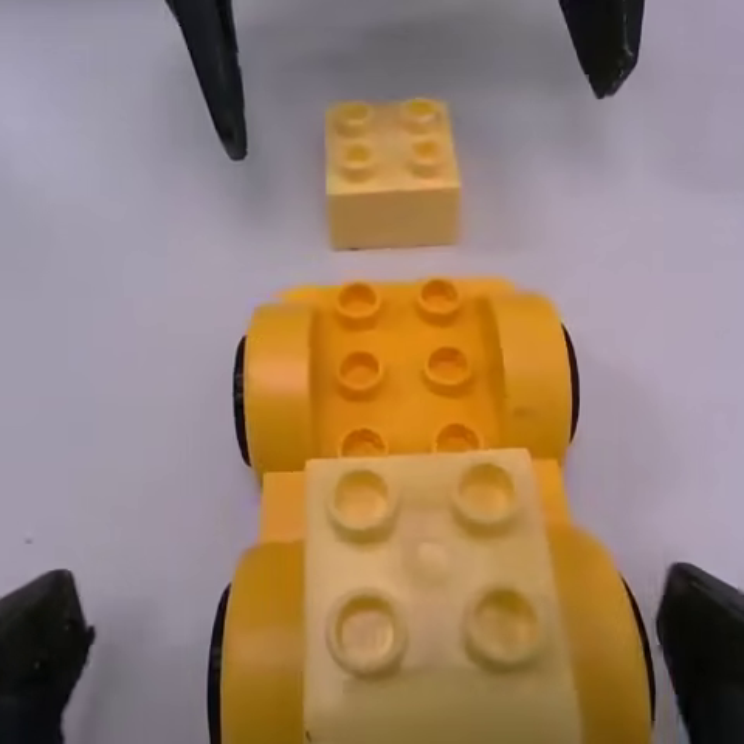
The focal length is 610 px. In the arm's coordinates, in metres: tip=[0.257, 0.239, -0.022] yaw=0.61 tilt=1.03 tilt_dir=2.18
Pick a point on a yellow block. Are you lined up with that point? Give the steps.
Yellow block: at (433, 365)
Where the gripper would land if it went straight down: (372, 602)
Error right in the picture ≈ 0.011 m
Error up in the picture ≈ 0.042 m
Picture right, in the arm's axes = (cos(yaw), sin(yaw)) = (cos(0.61), sin(0.61)) = (0.820, 0.573)
Picture up, in the arm's axes = (-sin(yaw), cos(yaw)) = (-0.573, 0.820)
Move = error right × picture right + error up × picture up = 0.011 × (0.820, 0.573) + 0.042 × (-0.573, 0.820) = (-0.015, 0.041) m
New position = tip + move = (0.257, 0.239) + (-0.015, 0.041) = (0.242, 0.280) m
Distance to move = √((-0.015)² + 0.041²) = 0.044 m
Lined up (within 0.02 m)? 0.044 ≥ 0.02, so no
